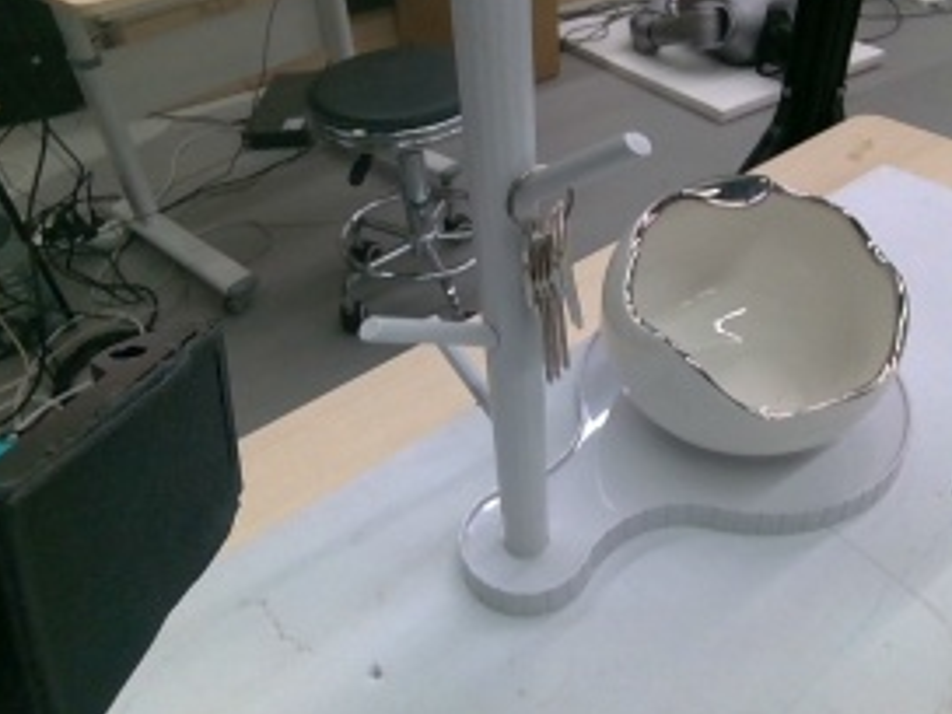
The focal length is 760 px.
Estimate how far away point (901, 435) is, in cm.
36.6
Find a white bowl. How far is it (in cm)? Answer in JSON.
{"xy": [754, 295], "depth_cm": 39.0}
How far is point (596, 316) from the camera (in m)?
0.48
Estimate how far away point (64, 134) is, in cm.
222.8
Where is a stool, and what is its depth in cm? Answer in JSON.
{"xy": [383, 92], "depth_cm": 122.8}
